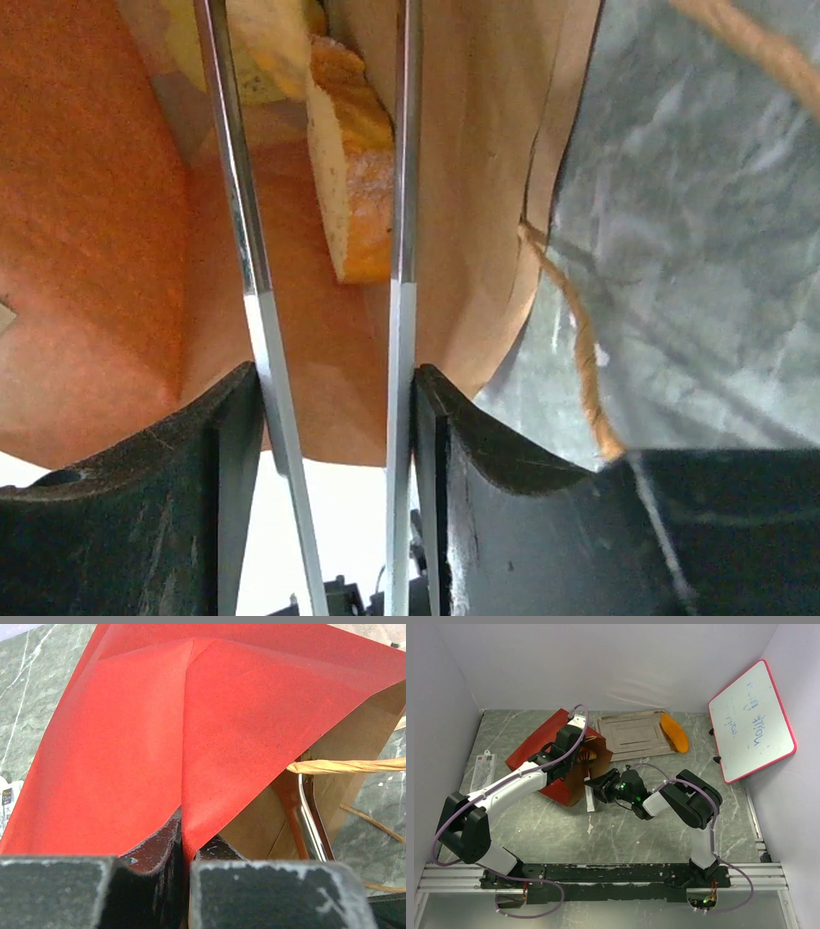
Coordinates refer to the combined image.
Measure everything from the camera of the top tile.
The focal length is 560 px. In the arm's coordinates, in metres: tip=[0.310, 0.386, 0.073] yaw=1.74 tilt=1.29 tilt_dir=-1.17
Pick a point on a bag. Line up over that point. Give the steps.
Bag: at (39, 167)
Spot straight below the gripper: (551, 316)
Offset right in the picture ≈ -0.126 m
Offset up in the picture ≈ -0.026 m (as if seen from straight overhead; perspective puts the point's pixel above the landing spot)
Picture right, in the arm's axes = (cos(yaw), sin(yaw)) = (cos(1.74), sin(1.74)) = (-0.168, 0.986)
Picture up, in the arm's axes = (-sin(yaw), cos(yaw)) = (-0.986, -0.168)
Move = offset right × picture right + offset up × picture up = -0.126 × (-0.168, 0.986) + (-0.026) × (-0.986, -0.168) = (0.047, -0.120) m
Goal = tip + move = (0.310, 0.386) + (0.047, -0.120) = (0.357, 0.266) m
Length of the move = √(0.047² + (-0.120)²) = 0.129 m
Lined up before the move (within 0.02 m)? 0.129 ≥ 0.02, so no
